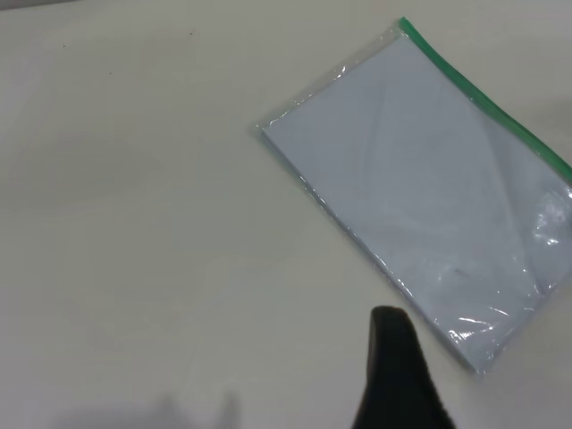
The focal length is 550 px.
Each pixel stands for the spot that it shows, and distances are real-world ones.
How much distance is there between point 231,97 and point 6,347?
29.7 centimetres

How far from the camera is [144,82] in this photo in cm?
53.0

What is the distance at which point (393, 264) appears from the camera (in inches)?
20.34

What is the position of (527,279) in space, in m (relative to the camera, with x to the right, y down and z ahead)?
(0.227, 0.056, 0.533)

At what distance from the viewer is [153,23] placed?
0.56 meters

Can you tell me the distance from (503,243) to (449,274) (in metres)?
0.07

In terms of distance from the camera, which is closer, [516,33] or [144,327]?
[144,327]

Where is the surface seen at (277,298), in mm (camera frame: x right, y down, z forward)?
(-13, 69, 485)

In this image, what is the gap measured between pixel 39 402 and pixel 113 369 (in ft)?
0.19

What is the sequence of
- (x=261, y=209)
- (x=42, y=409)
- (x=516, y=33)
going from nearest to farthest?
1. (x=42, y=409)
2. (x=261, y=209)
3. (x=516, y=33)

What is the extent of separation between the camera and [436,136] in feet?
1.89

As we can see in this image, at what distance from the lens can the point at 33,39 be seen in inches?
20.49

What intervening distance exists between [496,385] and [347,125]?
0.932ft

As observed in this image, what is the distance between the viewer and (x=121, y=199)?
19.16 inches

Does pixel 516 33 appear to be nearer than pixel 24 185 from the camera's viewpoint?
No

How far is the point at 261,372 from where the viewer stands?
0.46 meters

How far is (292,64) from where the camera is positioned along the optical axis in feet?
1.88

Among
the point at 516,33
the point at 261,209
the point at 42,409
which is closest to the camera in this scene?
the point at 42,409

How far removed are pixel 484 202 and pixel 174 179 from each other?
309 mm

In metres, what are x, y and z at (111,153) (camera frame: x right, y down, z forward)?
(-0.164, -0.062, 0.499)

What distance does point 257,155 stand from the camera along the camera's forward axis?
0.53m

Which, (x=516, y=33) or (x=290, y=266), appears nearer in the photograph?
(x=290, y=266)

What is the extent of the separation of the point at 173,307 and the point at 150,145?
153 mm
